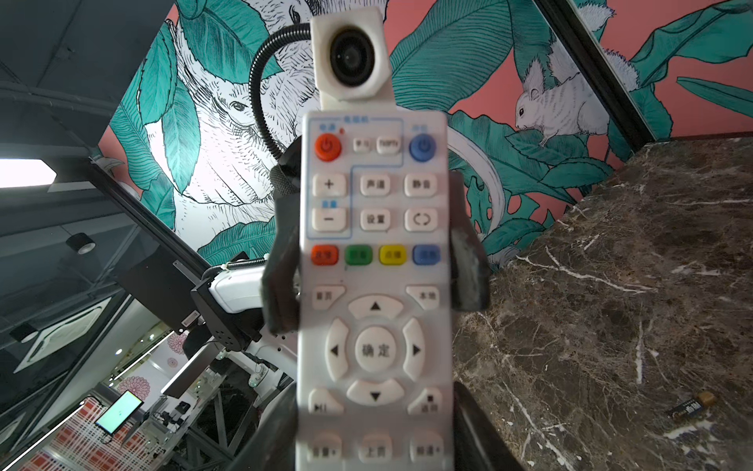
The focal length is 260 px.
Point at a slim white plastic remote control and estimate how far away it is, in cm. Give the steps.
Position in the image: (375, 337)
Endpoints: (301, 290), (449, 290)
Size in pixels = 449 - 301 = 148 px
True size ≈ 4.5 cm
Distance = focal length × true size / size in pixels = 260 × 4.5 / 148 = 7.9 cm
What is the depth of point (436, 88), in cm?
61.4
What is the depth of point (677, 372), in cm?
29.3
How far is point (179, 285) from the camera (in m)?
0.83
